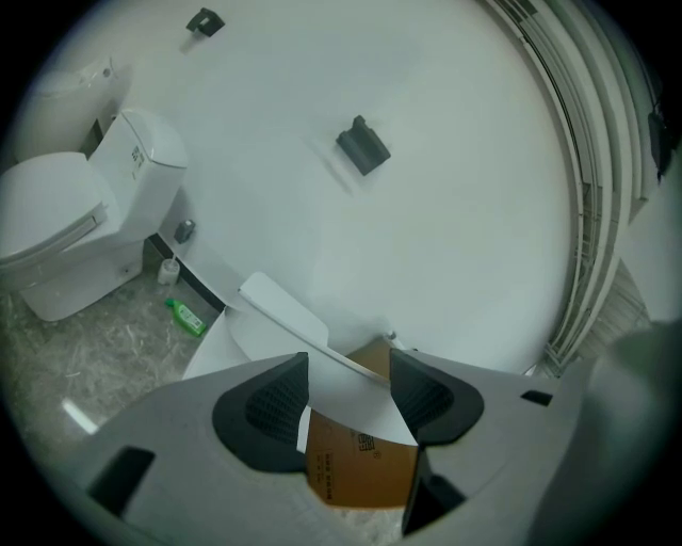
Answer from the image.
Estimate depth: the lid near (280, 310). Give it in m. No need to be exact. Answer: about 0.54 m
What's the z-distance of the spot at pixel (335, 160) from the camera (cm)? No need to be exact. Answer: about 51 cm
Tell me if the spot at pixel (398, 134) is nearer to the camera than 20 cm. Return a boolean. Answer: false
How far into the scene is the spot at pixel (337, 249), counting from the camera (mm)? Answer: about 659 mm
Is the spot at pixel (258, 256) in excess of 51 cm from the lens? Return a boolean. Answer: true
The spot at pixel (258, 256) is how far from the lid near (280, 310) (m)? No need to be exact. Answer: about 0.28 m
